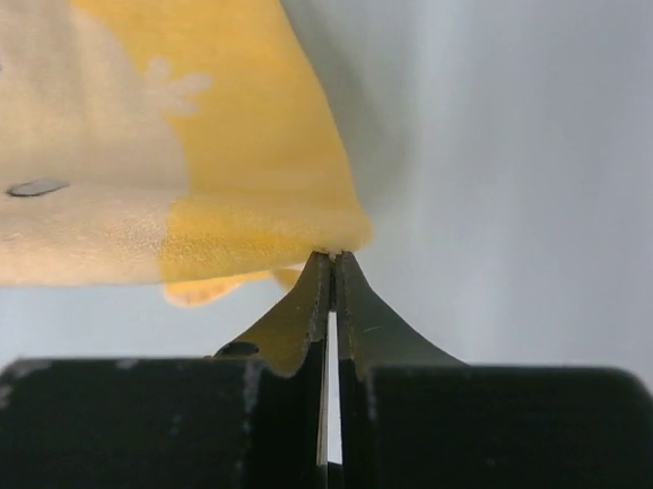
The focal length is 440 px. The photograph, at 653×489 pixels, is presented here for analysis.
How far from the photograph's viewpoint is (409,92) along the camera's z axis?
11.43 inches

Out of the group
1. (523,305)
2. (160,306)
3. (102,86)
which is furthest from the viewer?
(160,306)

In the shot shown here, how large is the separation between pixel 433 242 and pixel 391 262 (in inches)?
1.26

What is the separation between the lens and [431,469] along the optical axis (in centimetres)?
3.0

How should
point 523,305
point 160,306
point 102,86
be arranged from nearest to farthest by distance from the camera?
point 102,86
point 523,305
point 160,306

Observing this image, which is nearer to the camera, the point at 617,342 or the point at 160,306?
the point at 617,342

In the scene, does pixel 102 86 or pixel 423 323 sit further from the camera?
pixel 423 323

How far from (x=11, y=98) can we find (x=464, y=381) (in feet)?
0.891

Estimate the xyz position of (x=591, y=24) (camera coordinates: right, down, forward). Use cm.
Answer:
(15.7, -13.1, 25.7)

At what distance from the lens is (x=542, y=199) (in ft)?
0.900

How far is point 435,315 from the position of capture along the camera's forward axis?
0.988ft

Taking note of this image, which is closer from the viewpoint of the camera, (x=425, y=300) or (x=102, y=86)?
(x=102, y=86)

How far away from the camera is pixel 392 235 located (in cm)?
30.3

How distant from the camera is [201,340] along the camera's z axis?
356mm

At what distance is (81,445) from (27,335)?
46.6cm

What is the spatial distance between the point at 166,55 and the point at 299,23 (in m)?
0.110

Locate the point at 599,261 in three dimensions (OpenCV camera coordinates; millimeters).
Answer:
(170, 11, 268)

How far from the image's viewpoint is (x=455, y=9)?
0.907 ft

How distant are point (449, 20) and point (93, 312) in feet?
1.202

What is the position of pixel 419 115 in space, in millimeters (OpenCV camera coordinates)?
(62, -85, 290)

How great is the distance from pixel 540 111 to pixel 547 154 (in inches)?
1.06

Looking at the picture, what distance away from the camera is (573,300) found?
0.275m

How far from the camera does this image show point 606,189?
264 millimetres
